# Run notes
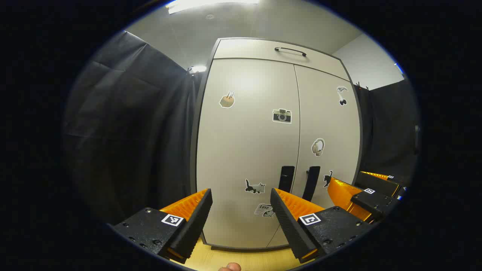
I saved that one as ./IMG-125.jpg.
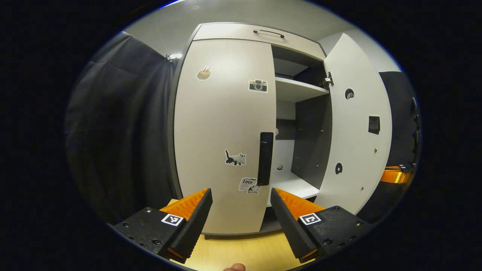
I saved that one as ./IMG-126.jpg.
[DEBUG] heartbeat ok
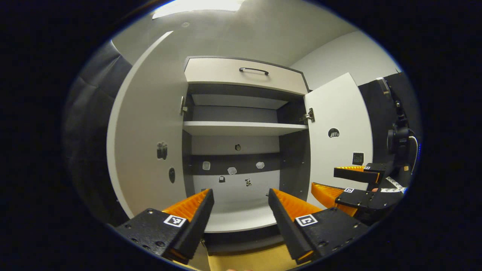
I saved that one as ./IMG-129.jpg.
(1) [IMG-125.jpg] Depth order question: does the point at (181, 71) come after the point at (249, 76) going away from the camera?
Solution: Yes.
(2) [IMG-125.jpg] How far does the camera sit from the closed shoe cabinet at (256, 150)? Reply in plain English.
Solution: The distance from the camera to the closed shoe cabinet at (256, 150) is 26.8 centimeters.
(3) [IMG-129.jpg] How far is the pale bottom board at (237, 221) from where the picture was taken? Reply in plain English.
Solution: The estimated depth of the pale bottom board at (237, 221) from the camera is 37.4 centimeters.
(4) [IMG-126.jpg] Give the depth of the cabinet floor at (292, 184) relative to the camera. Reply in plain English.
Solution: The distance between the camera and the cabinet floor at (292, 184) comes out to 42.5 centimeters.
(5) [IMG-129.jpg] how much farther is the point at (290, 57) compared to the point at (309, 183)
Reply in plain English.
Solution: The extra depth of the point at (290, 57) over the point at (309, 183) is 90.3 centimeters.
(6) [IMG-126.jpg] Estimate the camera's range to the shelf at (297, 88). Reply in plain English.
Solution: The camera is separated from the shelf at (297, 88) by 34.0 centimeters.
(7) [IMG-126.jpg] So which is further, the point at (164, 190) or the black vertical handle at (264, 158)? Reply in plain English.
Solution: As for the point at (164, 190) and the black vertical handle at (264, 158), the farther away is the point at (164, 190).
